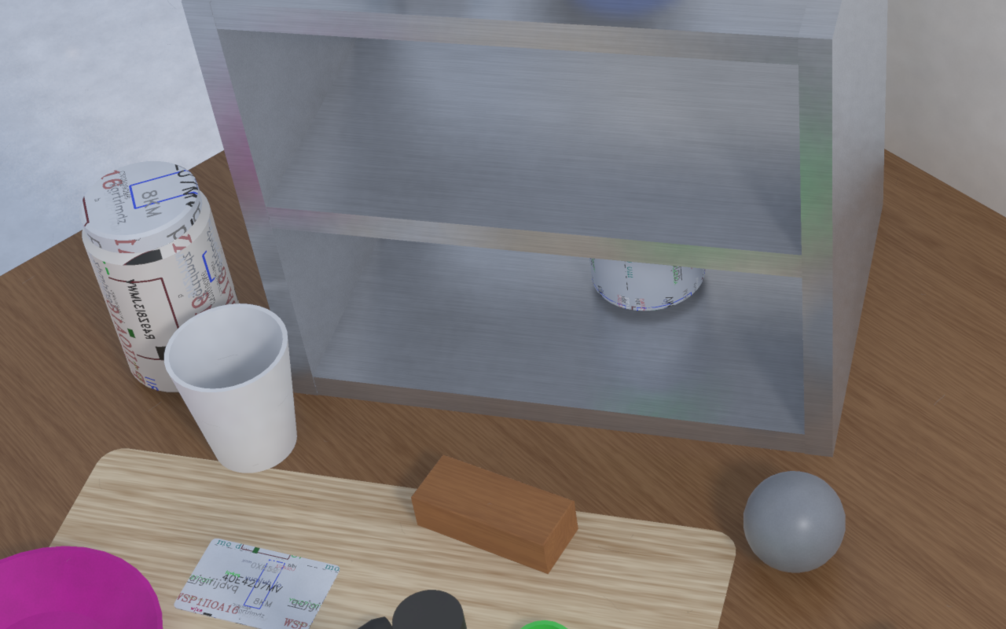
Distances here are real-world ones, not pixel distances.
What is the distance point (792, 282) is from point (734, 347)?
6.9 cm

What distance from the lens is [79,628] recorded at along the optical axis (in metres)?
1.081

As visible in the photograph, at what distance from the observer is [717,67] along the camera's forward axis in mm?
1137

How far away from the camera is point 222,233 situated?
1.333 meters

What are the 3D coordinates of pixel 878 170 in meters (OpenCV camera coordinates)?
(0.244, -0.094, 1.209)

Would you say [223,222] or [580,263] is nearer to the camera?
[580,263]

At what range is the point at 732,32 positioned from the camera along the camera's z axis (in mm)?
918

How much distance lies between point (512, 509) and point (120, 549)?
9.63 inches

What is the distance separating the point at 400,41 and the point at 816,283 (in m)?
0.339

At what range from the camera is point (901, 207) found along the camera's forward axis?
1.264 metres

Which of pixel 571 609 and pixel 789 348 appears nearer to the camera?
pixel 571 609

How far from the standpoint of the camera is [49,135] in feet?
9.241

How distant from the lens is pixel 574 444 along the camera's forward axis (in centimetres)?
114.4

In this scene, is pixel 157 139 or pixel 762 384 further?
pixel 157 139

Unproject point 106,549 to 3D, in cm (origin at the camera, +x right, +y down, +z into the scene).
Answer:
(-24.1, 14.3, 112.8)

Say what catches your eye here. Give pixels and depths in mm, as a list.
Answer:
- cup (230, 358): 1167 mm
- card (257, 586): 1091 mm

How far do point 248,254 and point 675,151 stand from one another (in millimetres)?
366

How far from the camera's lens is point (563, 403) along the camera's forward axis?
3.762 feet
